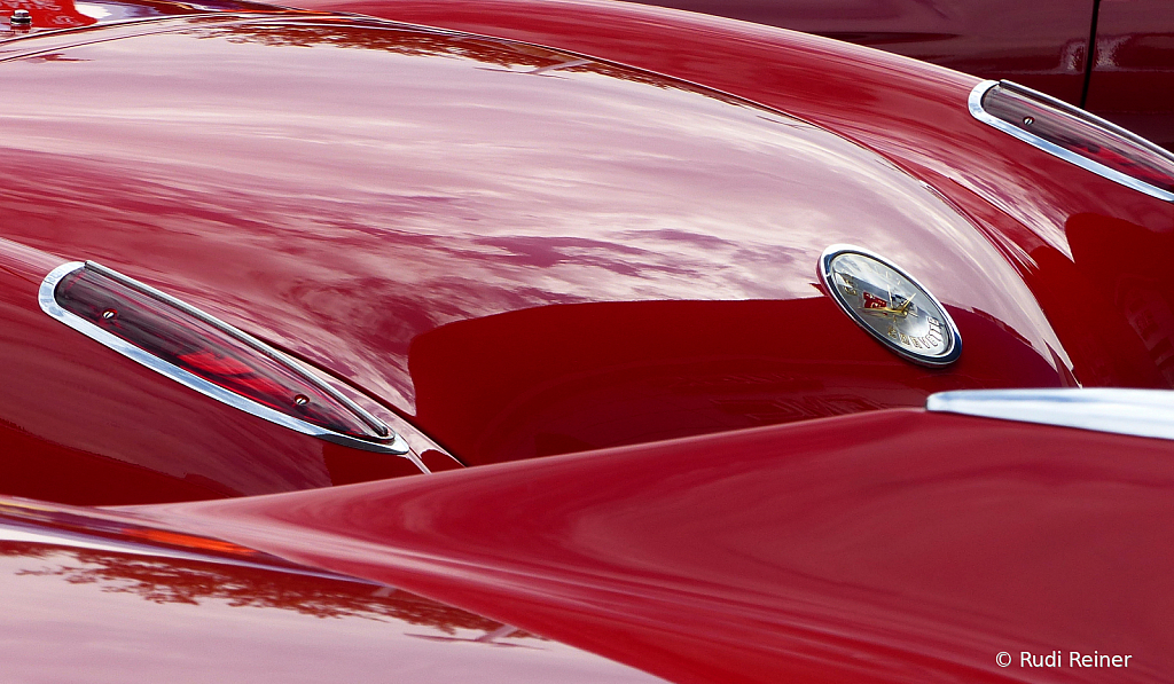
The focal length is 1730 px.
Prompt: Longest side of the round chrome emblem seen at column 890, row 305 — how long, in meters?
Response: 0.111 metres

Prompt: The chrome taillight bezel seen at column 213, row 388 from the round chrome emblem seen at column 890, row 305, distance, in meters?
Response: 0.436 metres

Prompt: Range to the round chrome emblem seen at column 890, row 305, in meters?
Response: 1.123 metres

